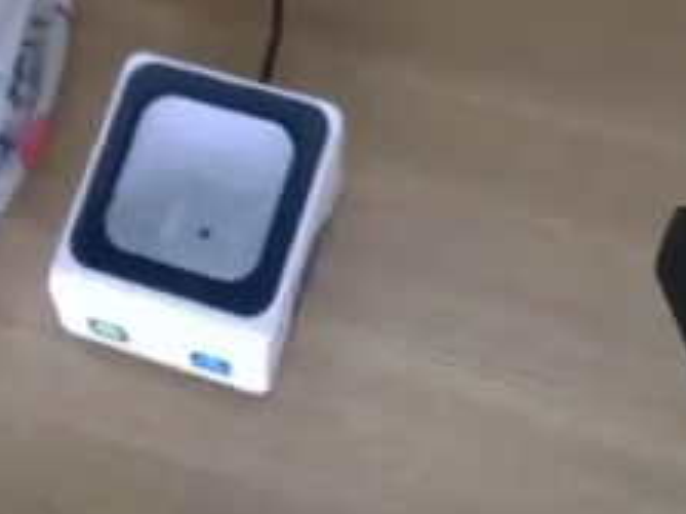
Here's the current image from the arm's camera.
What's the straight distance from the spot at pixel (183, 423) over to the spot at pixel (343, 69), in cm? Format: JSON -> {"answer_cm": 18.2}
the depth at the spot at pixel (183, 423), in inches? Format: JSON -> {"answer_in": 16.4}
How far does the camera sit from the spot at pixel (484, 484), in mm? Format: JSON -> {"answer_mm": 416}
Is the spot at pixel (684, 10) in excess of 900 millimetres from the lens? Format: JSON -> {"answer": false}
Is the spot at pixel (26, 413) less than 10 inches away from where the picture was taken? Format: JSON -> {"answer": false}
